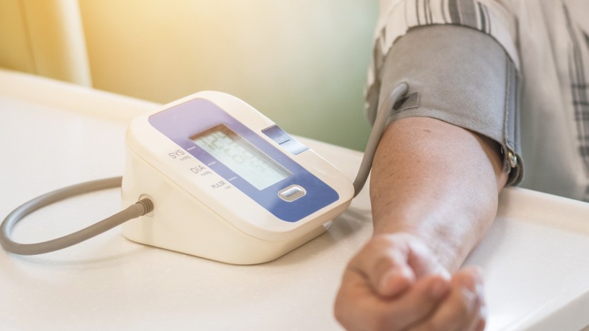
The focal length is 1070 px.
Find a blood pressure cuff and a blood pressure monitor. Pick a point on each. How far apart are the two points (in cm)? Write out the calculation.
Blood pressure cuff: pixel (456, 85), depth: about 78.0 cm
Blood pressure monitor: pixel (226, 182), depth: about 67.9 cm
Difference in the image plane: about 17.6 cm
Depth difference = 78.0 - 67.9 = 10.1 cm
Straight-line distance = sqrt(difference in the image plane^2 + depth difference^2) = sqrt(17.6^2 + 10.1^2) = 20.3 cm
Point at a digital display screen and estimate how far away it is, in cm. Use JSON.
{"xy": [240, 156], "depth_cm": 70.7}
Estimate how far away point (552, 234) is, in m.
0.726
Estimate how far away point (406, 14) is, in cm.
88.0
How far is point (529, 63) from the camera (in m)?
0.898
